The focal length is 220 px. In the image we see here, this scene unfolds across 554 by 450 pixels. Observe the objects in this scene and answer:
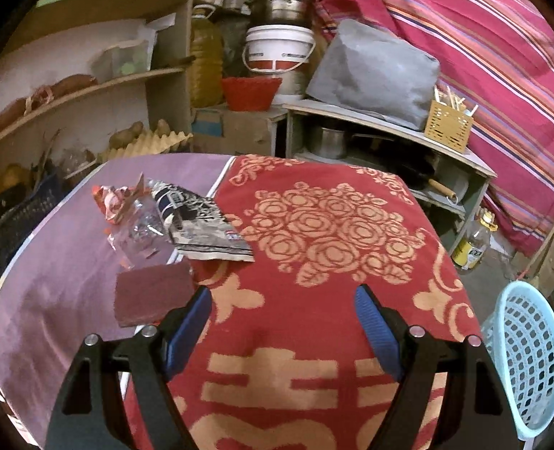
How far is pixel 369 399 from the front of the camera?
116mm

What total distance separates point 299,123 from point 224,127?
10.66 inches

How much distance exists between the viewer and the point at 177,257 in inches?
8.76

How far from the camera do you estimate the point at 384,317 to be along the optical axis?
0.080m

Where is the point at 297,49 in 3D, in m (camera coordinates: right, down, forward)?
(0.080, -0.712, 0.690)

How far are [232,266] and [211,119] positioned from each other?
0.655 m

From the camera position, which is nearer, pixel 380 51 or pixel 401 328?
pixel 401 328

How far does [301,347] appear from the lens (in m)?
0.154

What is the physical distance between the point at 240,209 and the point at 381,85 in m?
0.654

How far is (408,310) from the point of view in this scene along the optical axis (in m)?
0.176

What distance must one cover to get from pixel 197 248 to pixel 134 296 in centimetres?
7.9

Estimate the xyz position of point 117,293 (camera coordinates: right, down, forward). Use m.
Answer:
(-0.151, 0.064, 0.163)

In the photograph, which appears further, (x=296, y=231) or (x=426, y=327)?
(x=296, y=231)

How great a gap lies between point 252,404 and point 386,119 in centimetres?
79.4

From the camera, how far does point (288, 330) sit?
0.166 meters

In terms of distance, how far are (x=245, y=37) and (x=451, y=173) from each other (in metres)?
1.071

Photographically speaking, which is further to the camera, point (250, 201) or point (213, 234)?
point (250, 201)

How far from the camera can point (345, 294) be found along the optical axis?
0.195 metres

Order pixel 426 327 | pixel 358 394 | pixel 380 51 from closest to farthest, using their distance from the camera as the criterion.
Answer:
pixel 358 394 < pixel 426 327 < pixel 380 51

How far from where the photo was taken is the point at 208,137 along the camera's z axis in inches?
28.73

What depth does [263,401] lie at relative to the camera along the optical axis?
118mm

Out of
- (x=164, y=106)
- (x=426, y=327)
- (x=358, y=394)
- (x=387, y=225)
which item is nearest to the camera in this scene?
(x=358, y=394)

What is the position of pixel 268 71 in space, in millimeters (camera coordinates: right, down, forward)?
(-37, -623, 745)
